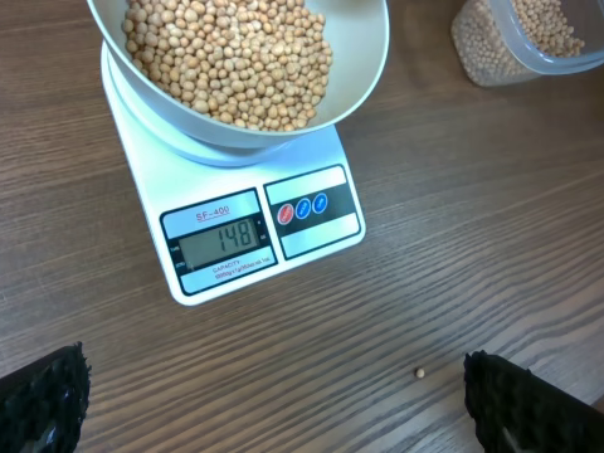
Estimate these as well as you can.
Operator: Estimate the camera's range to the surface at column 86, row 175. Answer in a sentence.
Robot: The surface at column 86, row 175 lies at roughly 25.8 cm from the camera.
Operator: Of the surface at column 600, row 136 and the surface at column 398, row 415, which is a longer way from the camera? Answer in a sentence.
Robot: Of the surface at column 600, row 136 and the surface at column 398, row 415, the one sitting further away is the surface at column 600, row 136.
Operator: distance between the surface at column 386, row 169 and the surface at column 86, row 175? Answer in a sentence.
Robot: The distance from the surface at column 386, row 169 to the surface at column 86, row 175 is 23.2 cm.
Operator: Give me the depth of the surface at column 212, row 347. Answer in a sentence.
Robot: The photo places the surface at column 212, row 347 at a depth of 27.0 cm.
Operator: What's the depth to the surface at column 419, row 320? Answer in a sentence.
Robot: In this image, the depth of the surface at column 419, row 320 is roughly 33.7 cm.
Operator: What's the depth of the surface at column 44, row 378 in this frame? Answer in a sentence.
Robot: The surface at column 44, row 378 appears at a camera distance of 7.7 cm.
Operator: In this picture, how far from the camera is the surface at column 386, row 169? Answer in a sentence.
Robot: From where the picture was taken, the surface at column 386, row 169 is about 35.2 cm away.
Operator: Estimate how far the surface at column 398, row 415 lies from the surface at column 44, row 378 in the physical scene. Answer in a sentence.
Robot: Going straight from the surface at column 44, row 378 to the surface at column 398, row 415 covers 29.2 cm.
